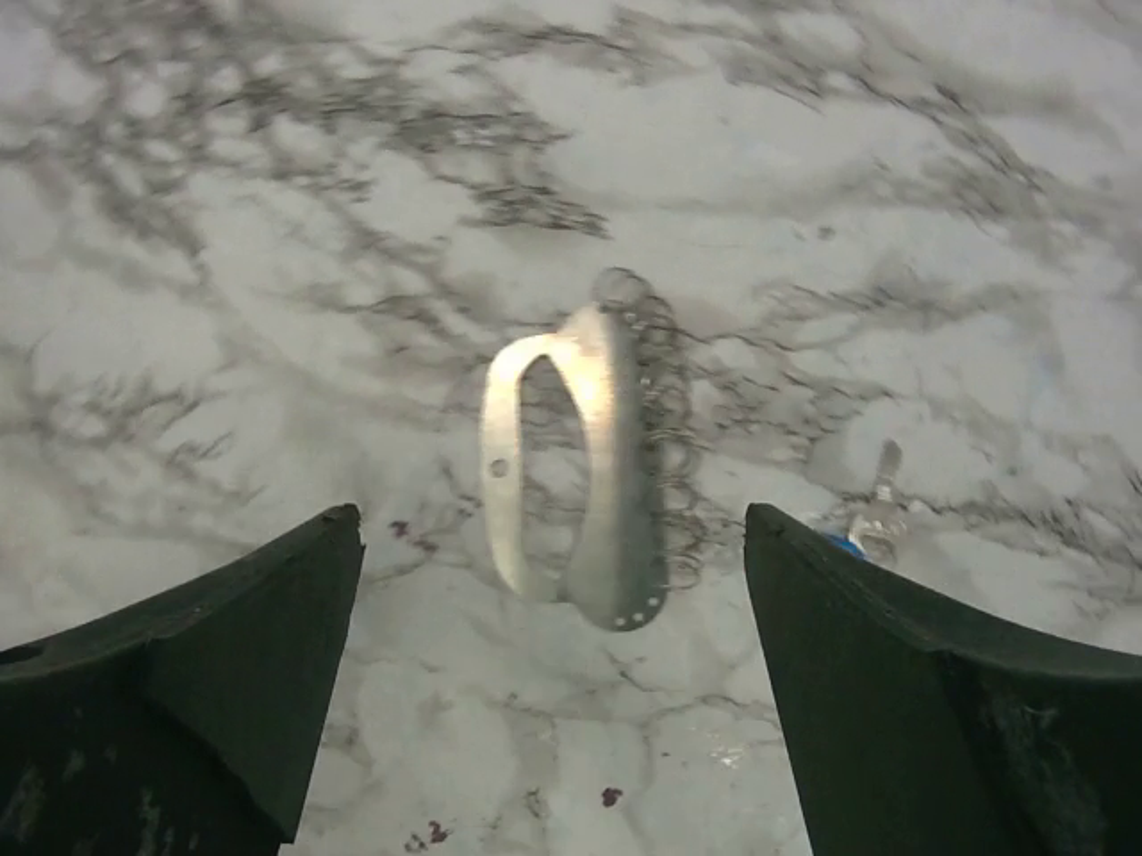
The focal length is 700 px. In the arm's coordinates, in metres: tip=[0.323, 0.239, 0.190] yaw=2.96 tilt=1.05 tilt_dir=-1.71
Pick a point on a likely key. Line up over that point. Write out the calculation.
Likely key: pixel (875, 500)
Spot straight below the gripper: (595, 542)
Gap right in the picture ≈ 0.126 m
Gap up in the picture ≈ 0.017 m
Picture right, in the arm's axes = (cos(yaw), sin(yaw)) = (cos(2.96), sin(2.96)) = (-0.984, 0.181)
Picture up, in the arm's axes = (-sin(yaw), cos(yaw)) = (-0.181, -0.984)
Move = gap right * picture right + gap up * picture up = 0.126 * (-0.984, 0.181) + 0.017 * (-0.181, -0.984) = (-0.127, 0.006) m
Goal = tip + move = (0.323, 0.239) + (-0.127, 0.006) = (0.196, 0.245) m
Length of the move = sqrt((-0.127)^2 + 0.006^2) = 0.127 m
Lined up before moving (within 0.02 m)? 0.127 >= 0.02, so no
